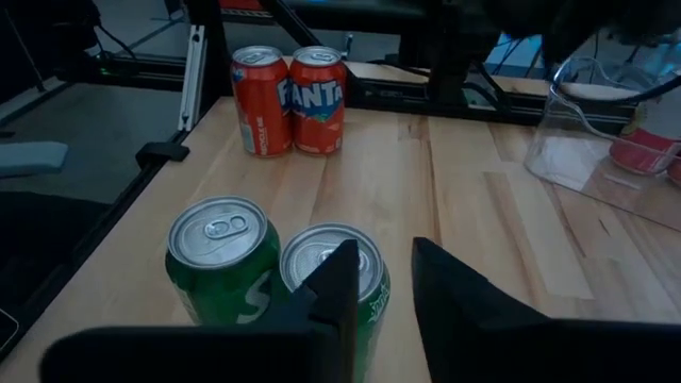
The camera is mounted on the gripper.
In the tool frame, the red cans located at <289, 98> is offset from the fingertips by 0.076 m left, 0.017 m up and 0.331 m forward.
